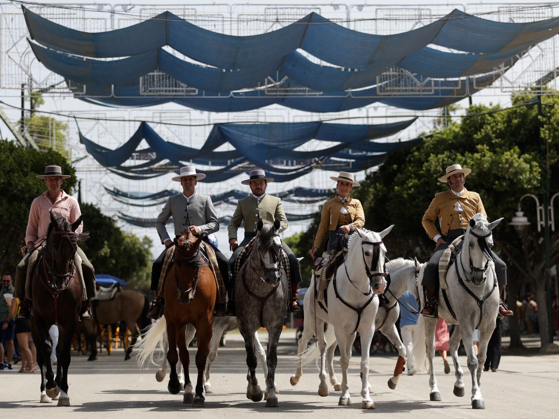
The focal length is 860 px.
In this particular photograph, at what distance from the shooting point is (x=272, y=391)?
11.6 meters

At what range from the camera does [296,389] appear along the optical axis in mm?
14983

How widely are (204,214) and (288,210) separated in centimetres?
3433

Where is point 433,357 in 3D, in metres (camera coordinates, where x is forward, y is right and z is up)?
(13.47, 2.39, -2.31)

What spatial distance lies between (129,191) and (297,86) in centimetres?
1497

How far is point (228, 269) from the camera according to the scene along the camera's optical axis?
40.5 feet

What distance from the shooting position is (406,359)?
15120 millimetres

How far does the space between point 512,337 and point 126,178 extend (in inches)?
669

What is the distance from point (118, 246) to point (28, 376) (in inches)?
1450

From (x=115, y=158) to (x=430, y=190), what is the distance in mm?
11970

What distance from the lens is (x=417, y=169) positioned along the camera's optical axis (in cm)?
3412

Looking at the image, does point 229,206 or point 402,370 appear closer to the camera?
point 402,370

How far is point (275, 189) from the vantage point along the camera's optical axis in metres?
39.6

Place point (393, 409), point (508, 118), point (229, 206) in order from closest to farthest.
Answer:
point (393, 409) < point (508, 118) < point (229, 206)

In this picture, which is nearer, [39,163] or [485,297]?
[485,297]

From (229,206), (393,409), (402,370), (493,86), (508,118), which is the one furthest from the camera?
(229,206)

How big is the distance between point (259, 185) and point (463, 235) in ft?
10.1

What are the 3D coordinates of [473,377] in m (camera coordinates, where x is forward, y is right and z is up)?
(11.71, 2.62, -2.27)

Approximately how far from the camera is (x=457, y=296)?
40.3 feet

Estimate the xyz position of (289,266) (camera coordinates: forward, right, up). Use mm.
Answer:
(12597, 143, -835)

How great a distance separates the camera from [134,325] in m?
30.7

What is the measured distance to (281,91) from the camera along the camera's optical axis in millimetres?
27129

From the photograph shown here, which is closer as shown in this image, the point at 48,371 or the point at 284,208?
the point at 48,371
